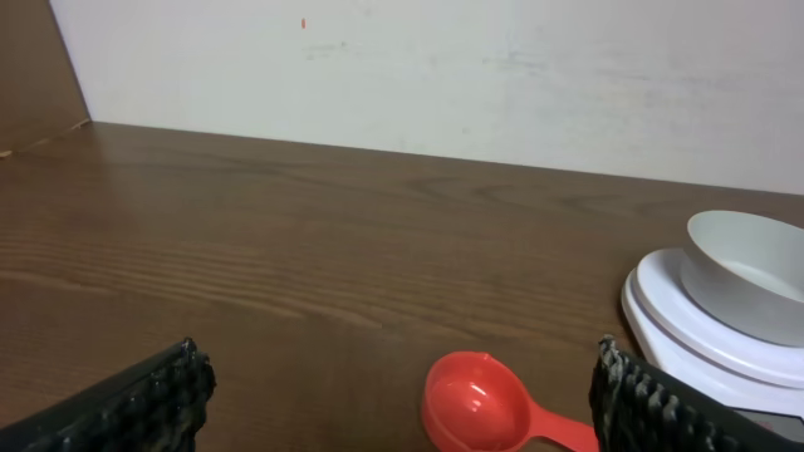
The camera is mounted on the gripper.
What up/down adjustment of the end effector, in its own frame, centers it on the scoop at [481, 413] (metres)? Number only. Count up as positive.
-0.141
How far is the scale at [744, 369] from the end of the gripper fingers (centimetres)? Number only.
28.4
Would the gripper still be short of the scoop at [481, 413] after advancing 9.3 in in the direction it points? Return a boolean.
false
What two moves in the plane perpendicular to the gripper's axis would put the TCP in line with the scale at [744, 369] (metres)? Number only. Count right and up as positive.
[+0.221, -0.127]
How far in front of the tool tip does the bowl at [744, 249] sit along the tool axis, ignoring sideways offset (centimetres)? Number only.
21.4
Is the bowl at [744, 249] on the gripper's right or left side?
right
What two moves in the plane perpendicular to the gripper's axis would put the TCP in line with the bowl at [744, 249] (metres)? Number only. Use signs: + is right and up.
[+0.274, -0.087]
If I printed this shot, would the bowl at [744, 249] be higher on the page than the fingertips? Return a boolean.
true
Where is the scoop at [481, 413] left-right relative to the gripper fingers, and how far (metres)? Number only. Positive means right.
+0.048
